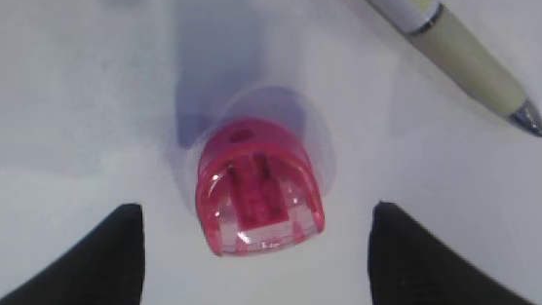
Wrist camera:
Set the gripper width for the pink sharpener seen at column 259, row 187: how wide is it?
3.6 cm
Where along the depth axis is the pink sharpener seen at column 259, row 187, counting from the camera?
13.7 cm
